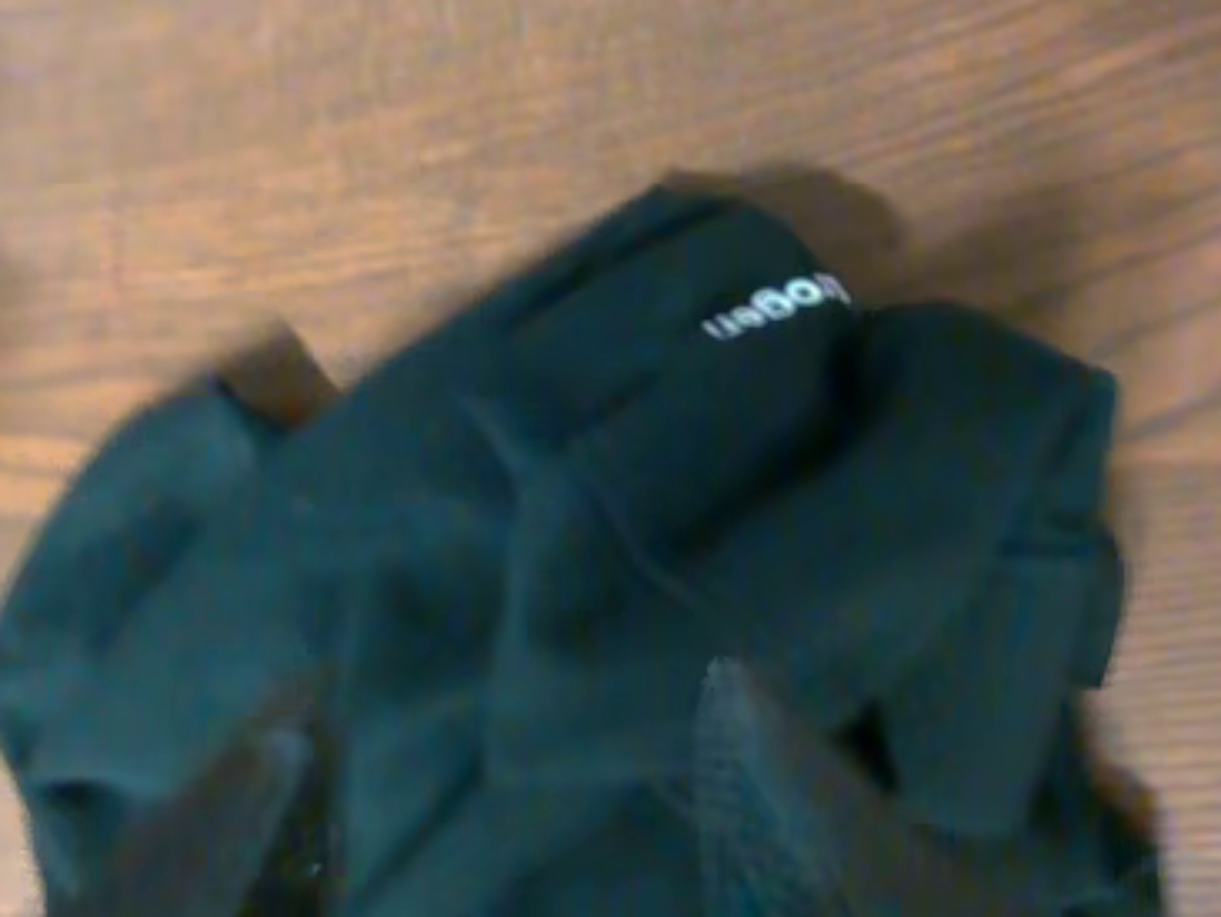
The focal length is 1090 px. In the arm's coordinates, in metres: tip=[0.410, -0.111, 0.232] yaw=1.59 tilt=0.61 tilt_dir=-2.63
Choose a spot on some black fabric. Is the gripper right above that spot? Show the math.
Black fabric: pixel (685, 468)
Where the gripper would land: (748, 569)
Error right in the picture ≈ -0.017 m
Error up in the picture ≈ 0.024 m
Picture right, in the arm's axes = (cos(yaw), sin(yaw)) = (cos(1.59), sin(1.59)) = (-0.019, 1.000)
Picture up, in the arm's axes = (-sin(yaw), cos(yaw)) = (-1.000, -0.019)
Move = error right × picture right + error up × picture up = -0.017 × (-0.019, 1.000) + 0.024 × (-1.000, -0.019) = (-0.024, -0.017) m
Target = tip + move = (0.410, -0.111) + (-0.024, -0.017) = (0.386, -0.128) m
Distance to move = √((-0.024)² + (-0.017)²) = 0.029 m
Lined up (within 0.02 m)? 0.029 ≥ 0.02, so no
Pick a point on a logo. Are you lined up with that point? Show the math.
Logo: pixel (775, 305)
Where the gripper would land: (748, 569)
Error right in the picture ≈ 0.005 m
Error up in the picture ≈ 0.067 m
Picture right, in the arm's axes = (cos(yaw), sin(yaw)) = (cos(1.59), sin(1.59)) = (-0.019, 1.000)
Picture up, in the arm's axes = (-sin(yaw), cos(yaw)) = (-1.000, -0.019)
Move = error right × picture right + error up × picture up = 0.005 × (-0.019, 1.000) + 0.067 × (-1.000, -0.019) = (-0.067, 0.004) m
Target = tip + move = (0.410, -0.111) + (-0.067, 0.004) = (0.343, -0.107) m
Distance to move = √((-0.067)² + 0.004²) = 0.067 m
Lined up (within 0.02 m)? 0.067 ≥ 0.02, so no
